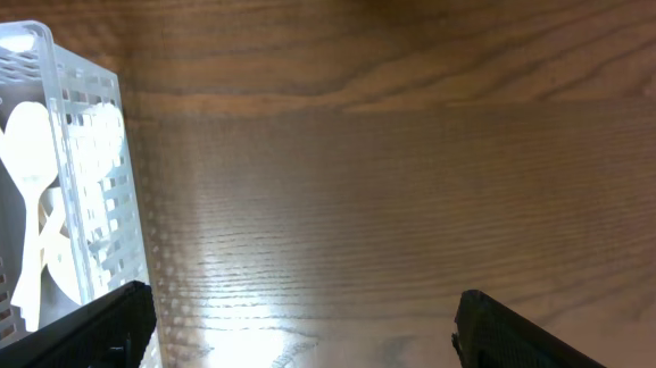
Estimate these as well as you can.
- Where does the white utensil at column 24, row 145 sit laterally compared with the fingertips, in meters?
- left 0.195 meters
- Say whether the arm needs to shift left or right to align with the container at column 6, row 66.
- left
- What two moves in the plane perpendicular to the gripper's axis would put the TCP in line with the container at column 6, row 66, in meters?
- left 0.178 meters; up 0.043 meters
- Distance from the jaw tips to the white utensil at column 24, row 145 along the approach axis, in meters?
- 0.169 meters
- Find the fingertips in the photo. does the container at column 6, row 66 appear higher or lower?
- higher
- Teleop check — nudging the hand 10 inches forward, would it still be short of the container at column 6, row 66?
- no
